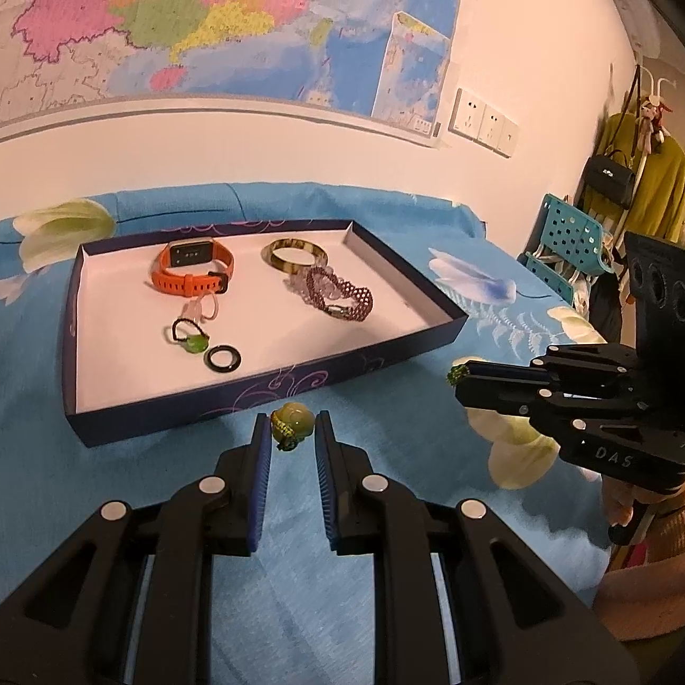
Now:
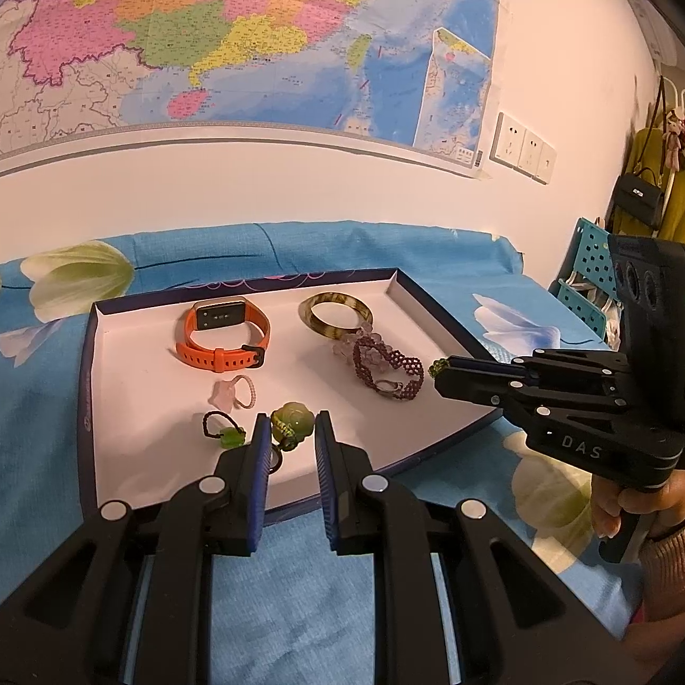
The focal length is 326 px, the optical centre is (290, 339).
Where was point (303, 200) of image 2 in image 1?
[268, 163]
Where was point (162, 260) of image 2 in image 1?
[141, 214]
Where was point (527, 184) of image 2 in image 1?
[487, 156]
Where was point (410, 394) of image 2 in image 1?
[359, 316]
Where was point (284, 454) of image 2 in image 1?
[243, 357]
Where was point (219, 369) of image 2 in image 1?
[188, 293]
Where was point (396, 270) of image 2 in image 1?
[352, 221]
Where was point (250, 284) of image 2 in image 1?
[218, 229]
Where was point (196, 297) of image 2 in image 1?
[170, 239]
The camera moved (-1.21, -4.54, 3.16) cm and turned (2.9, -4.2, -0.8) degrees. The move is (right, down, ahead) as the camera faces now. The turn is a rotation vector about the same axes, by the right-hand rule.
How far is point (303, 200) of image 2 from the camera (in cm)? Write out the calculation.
In image 1: (268, 163)
Lens distortion: too large to triangulate
Estimated depth ~ 34.6 cm
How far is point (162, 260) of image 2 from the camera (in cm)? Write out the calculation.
In image 1: (141, 214)
Lens distortion: too large to triangulate
Estimated depth ~ 30.1 cm
